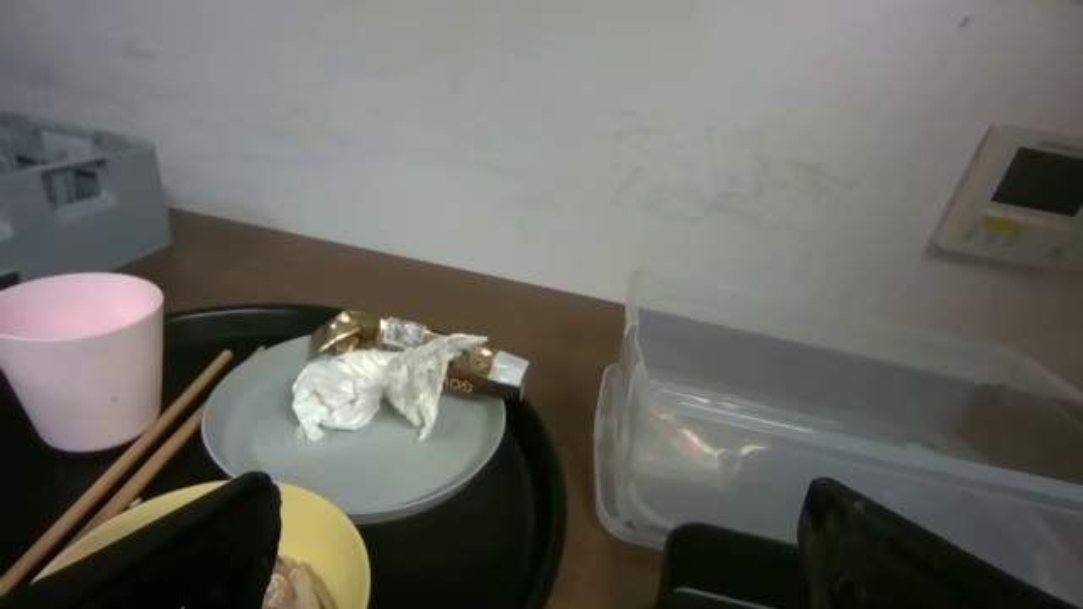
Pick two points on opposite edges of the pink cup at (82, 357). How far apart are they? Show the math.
True span ≈ 10.1 cm
Edges: (82, 274), (82, 450)
Apparent span = 450 − 274 = 176 px
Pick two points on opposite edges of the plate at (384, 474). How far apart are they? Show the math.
True span ≈ 17.8 cm
Edges: (214, 392), (473, 475)
Apparent span = √((473 − 214)² + (475 − 392)²) = 272 px
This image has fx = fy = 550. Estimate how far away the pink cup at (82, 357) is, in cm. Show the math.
Depth = focal length × true span / apparent span = 550 × 10.1 / 176 = 31.6 cm
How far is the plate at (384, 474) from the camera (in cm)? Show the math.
Depth = focal length × true span / apparent span = 550 × 17.8 / 272 = 36.0 cm
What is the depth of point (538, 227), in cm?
61.1
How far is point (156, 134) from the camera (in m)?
0.63
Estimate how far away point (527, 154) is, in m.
0.58
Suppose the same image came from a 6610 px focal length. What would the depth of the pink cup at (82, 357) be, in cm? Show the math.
Depth = focal length × true span / apparent span = 6610 × 10.1 / 176 = 379.3 cm
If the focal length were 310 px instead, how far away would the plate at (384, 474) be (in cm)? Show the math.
Depth = focal length × true span / apparent span = 310 × 17.8 / 272 = 20.3 cm
